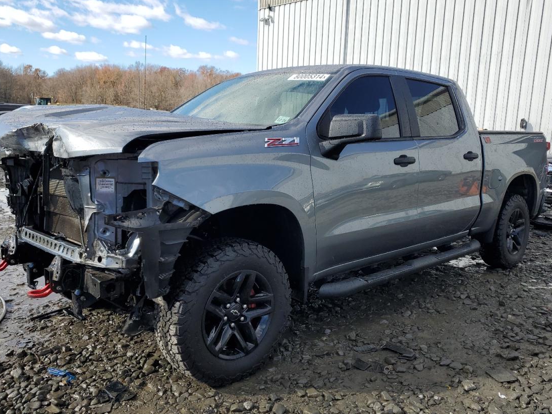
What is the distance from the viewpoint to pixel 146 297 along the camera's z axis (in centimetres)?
275

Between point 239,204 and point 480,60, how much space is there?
12522mm

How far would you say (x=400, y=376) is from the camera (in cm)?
305

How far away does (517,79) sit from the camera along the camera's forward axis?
41.4 feet

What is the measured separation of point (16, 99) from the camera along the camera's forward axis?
4989 cm

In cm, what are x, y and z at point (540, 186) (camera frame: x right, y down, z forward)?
(299, -23, 550)

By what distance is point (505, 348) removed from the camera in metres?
3.46

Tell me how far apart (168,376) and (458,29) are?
13.4 m

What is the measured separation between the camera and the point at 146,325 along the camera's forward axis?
2.76 m

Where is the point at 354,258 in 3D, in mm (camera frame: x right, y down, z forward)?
(576, 382, 3578)

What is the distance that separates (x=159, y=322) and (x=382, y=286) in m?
2.57

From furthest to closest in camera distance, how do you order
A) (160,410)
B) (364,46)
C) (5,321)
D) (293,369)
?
(364,46) → (5,321) → (293,369) → (160,410)

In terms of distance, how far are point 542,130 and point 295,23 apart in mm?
9281

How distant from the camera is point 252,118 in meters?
3.47

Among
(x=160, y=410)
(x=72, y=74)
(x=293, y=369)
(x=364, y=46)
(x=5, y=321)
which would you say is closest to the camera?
(x=160, y=410)

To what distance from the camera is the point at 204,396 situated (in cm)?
276

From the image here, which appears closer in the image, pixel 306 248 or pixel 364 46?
pixel 306 248

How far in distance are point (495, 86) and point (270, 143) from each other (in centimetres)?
1200

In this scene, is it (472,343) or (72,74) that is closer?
(472,343)

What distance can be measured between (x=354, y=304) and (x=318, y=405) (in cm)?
156

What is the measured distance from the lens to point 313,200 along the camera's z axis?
123 inches

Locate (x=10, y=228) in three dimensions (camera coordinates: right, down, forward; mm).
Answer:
(-3554, 292, 6618)
